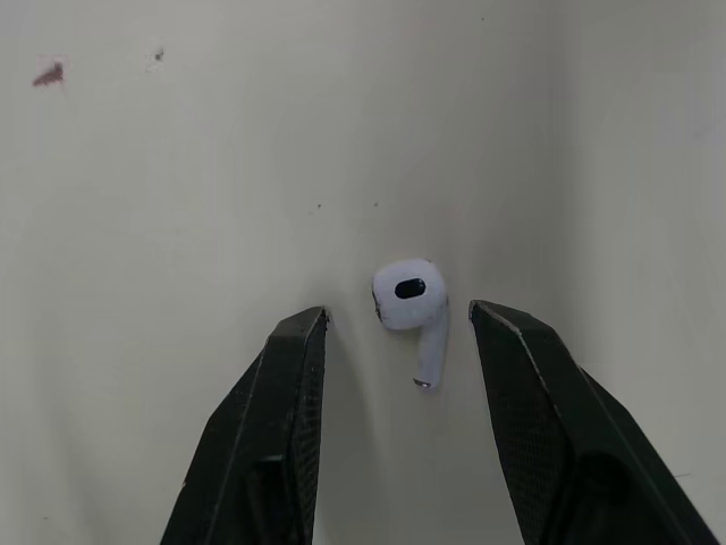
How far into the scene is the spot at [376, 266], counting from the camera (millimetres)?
100 mm
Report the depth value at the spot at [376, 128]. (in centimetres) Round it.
10 cm
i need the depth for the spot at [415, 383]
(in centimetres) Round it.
10 cm
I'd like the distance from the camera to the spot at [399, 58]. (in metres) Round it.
0.09 m
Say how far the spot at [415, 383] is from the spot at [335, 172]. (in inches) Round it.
2 in
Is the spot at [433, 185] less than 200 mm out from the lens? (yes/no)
Yes
